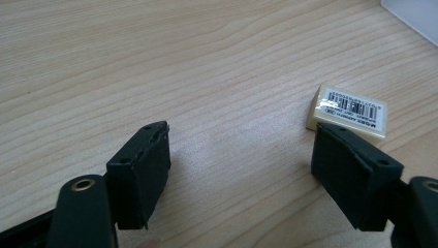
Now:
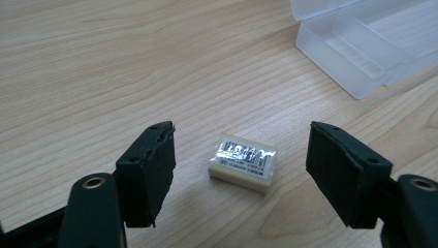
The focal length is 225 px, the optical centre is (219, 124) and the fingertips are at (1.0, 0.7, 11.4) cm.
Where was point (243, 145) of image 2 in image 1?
[348, 96]
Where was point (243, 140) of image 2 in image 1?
[347, 91]
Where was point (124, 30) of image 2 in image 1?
out of view
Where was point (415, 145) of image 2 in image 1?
out of view
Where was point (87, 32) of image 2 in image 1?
out of view
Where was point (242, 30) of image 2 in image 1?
out of view
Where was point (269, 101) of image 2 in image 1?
[358, 59]
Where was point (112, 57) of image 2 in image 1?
[181, 6]
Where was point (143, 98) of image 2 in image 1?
[221, 48]
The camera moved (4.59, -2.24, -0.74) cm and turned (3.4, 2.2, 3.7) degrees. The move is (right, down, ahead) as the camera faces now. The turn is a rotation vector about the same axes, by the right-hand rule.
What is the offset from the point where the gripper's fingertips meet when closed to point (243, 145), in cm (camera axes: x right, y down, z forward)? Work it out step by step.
Same point in image 1: (348, 96)
Lens distortion: small
Corrected for the turn = (348, 96) rotated by (-3.4, -2.2, -3.7) degrees = (334, 102)
Disparity in x = 334 - 243 = 91 px
Pixels from centre = 334 - 219 = 115 px
Depth = (focal length · move right - pixels from centre · move ahead) / disparity = (225 · 4.59 - 115 · (-0.74)) / 91 = (1032.75 - (-85.1)) / 91 = 1117.85 / 91 = 12.3 cm
Right of the camera = (x - centre x) · depth / focal length = (243 - 219) · 12.3 / 225 = 1.3 cm
Down from the camera = (y - centre y) · depth / focal length = (145 - 124) · 12.3 / 225 = 1.1 cm
Offset = (right, down, depth) - fingertips = (1.3, 1.1, 12.3) - (1.0, 0.7, 11.4) = (0.3, 0.4, 0.9) cm
Between the fingers? maybe
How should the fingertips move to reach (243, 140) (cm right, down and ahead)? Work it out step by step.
Same point in image 1: (347, 91)
Lens distortion: small
Corrected for the turn = (347, 91) rotated by (-3.4, -2.2, -3.7) degrees = (333, 97)
Disparity in x = 333 - 243 = 90 px
Pixels from centre = 333 - 219 = 114 px
Depth = (focal length · move right - pixels from centre · move ahead) / disparity = (225 · 4.59 - 114 · (-0.74)) / 90 = (1032.75 - (-84.36)) / 90 = 1117.11 / 90 = 12.4 cm
Right of the camera = (x - centre x) · depth / focal length = (243 - 219) · 12.4 / 225 = 1.3 cm
Down from the camera = (y - centre y) · depth / focal length = (140 - 124) · 12.4 / 225 = 0.9 cm
Offset = (right, down, depth) - fingertips = (1.3, 0.9, 12.4) - (1.0, 0.7, 11.4) = (0.3, 0.2, 1.0) cm
Between the fingers? maybe
